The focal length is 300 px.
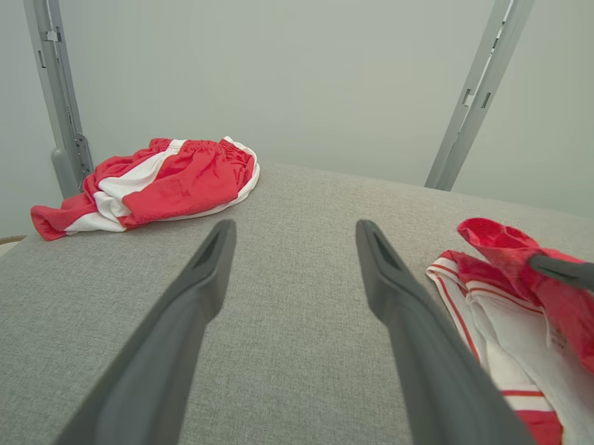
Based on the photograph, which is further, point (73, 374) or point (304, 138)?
point (304, 138)

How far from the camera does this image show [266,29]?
2.160ft

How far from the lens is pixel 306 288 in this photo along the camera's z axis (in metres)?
0.272

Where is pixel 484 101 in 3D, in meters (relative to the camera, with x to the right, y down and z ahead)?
(0.438, -0.285, 0.712)

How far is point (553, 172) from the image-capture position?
787mm

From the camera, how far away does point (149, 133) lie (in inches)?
31.55

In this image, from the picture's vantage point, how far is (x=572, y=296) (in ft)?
0.692

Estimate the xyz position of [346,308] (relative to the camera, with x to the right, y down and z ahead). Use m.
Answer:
(0.042, 0.073, 0.261)

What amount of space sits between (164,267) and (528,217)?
509 mm

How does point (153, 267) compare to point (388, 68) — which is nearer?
point (153, 267)

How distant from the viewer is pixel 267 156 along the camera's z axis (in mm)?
815

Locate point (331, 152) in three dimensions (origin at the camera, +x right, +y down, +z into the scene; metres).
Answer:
(0.092, -0.184, 0.800)

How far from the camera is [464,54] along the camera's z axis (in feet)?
2.174

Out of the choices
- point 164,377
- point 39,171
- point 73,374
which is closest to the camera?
point 164,377

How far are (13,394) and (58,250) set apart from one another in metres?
0.140

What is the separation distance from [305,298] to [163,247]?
0.147 metres

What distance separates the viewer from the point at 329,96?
2.384ft

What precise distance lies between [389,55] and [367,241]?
0.715 m

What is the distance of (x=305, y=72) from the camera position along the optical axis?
2.305 feet

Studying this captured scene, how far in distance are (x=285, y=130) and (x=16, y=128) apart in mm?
584

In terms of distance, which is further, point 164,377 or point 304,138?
point 304,138

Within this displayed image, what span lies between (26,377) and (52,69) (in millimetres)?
771

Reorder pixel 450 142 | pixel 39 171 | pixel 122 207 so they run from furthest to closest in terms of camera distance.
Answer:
pixel 450 142, pixel 39 171, pixel 122 207
